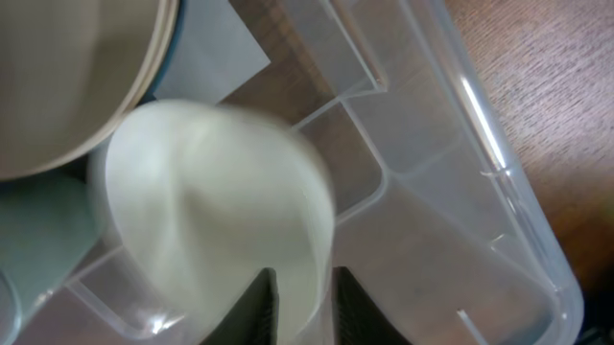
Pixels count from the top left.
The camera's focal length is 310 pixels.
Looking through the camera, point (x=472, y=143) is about 21.7 cm away.
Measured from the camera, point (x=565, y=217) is 23.9 cm away.
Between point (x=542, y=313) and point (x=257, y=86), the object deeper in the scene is point (x=542, y=313).
